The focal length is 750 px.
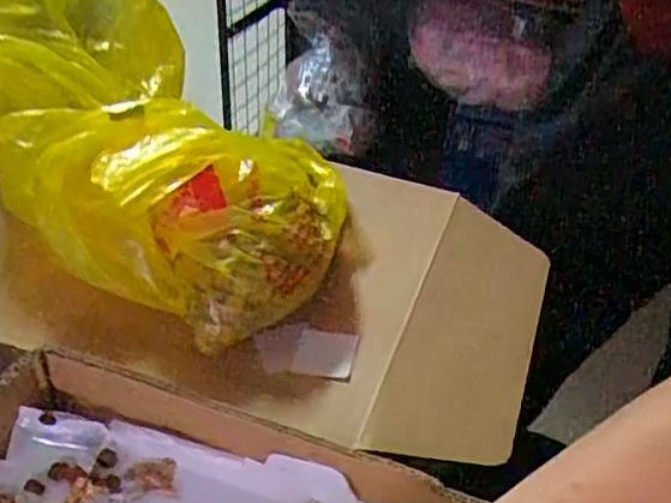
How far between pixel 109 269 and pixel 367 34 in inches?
56.35

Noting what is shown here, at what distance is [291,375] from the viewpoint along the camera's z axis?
443 millimetres

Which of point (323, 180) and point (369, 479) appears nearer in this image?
point (369, 479)

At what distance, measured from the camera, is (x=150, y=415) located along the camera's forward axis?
425 millimetres

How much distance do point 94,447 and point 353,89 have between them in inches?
58.95

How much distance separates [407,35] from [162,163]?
1.369 meters

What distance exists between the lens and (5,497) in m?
0.417

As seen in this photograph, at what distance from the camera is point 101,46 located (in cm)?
57.7

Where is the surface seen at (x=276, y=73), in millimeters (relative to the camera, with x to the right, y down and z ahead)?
(-149, -455, 1935)

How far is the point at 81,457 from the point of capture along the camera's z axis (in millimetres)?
439

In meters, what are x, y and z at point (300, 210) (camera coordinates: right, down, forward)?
(-0.022, -0.027, 0.490)

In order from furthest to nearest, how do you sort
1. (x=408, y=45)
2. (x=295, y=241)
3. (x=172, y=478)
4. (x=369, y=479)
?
1. (x=408, y=45)
2. (x=295, y=241)
3. (x=172, y=478)
4. (x=369, y=479)

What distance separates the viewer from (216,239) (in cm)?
45.3

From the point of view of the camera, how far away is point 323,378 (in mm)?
439

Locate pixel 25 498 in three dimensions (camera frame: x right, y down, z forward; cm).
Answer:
(-16.7, 13.4, 41.6)

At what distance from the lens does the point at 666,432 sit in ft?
0.957

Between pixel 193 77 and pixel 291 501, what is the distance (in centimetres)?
147.2

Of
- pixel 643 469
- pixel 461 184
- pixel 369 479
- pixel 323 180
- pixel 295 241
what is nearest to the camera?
pixel 643 469

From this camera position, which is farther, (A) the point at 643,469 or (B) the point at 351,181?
(B) the point at 351,181

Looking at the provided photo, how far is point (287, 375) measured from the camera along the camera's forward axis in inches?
17.40

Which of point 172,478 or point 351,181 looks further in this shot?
point 351,181

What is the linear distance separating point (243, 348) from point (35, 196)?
0.153m

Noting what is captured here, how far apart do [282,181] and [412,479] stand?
0.214 metres
